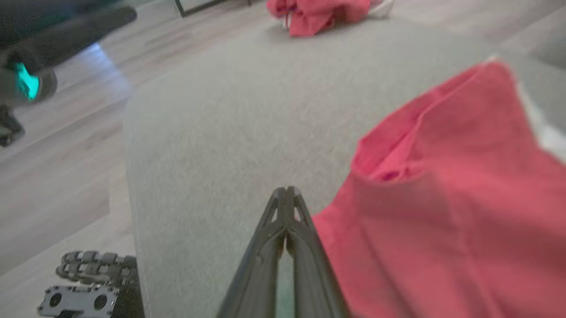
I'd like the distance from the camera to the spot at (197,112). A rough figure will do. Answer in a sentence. In this image, the depth of the spot at (197,112) is roughly 27 centimeters.
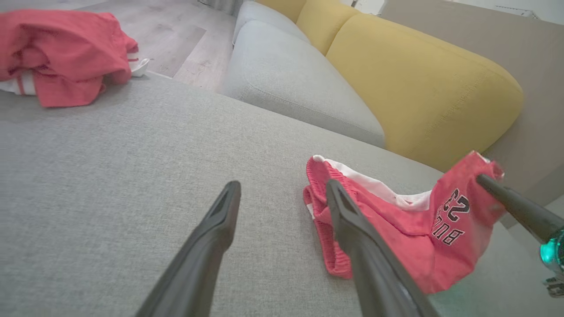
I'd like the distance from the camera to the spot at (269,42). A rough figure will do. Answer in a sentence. In this image, the depth of the spot at (269,42) is roughly 94 centimeters.
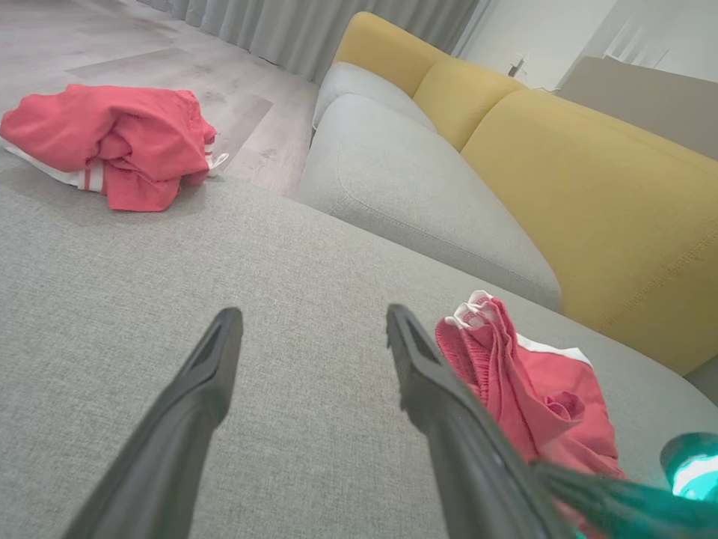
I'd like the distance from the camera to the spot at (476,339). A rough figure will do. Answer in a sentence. In this image, the depth of the spot at (476,339) is roughly 27 centimeters.
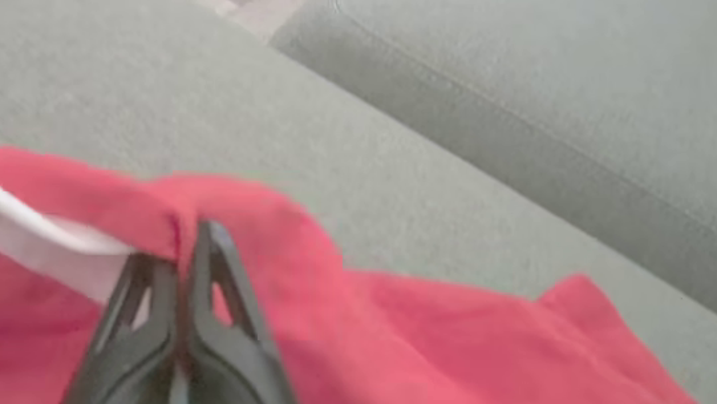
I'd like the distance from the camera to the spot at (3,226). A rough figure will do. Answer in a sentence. In this image, the depth of the spot at (3,226) is roughly 10 centimeters.
